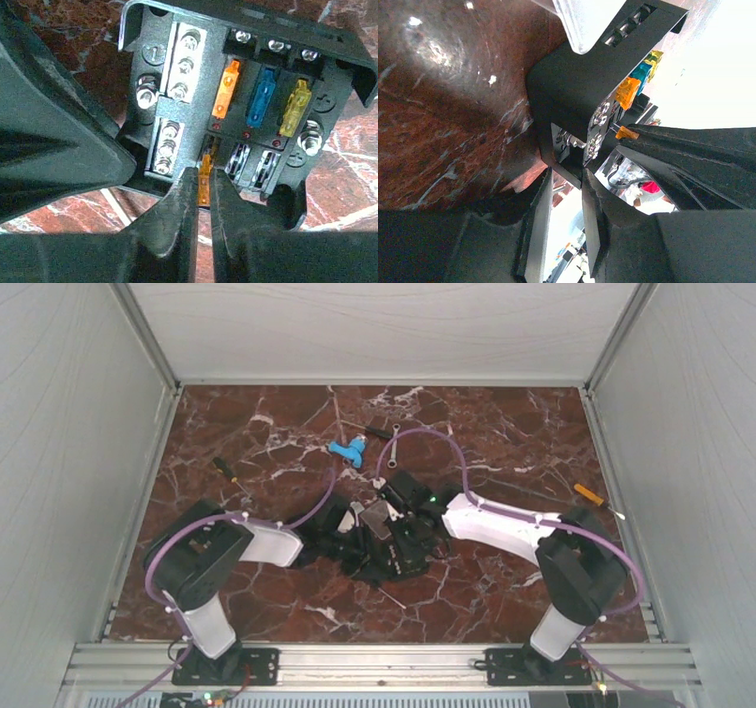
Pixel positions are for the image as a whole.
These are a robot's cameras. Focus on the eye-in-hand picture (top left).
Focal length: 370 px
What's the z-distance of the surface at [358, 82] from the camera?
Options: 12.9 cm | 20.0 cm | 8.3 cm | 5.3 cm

12.9 cm

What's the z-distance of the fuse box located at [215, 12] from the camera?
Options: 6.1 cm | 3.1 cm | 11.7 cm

11.7 cm

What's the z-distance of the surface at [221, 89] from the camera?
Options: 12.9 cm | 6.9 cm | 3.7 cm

12.9 cm

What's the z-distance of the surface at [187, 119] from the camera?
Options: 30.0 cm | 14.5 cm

14.5 cm

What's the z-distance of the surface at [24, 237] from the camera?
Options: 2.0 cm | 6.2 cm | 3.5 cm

3.5 cm

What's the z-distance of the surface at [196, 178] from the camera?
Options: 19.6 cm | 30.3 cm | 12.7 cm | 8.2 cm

12.7 cm

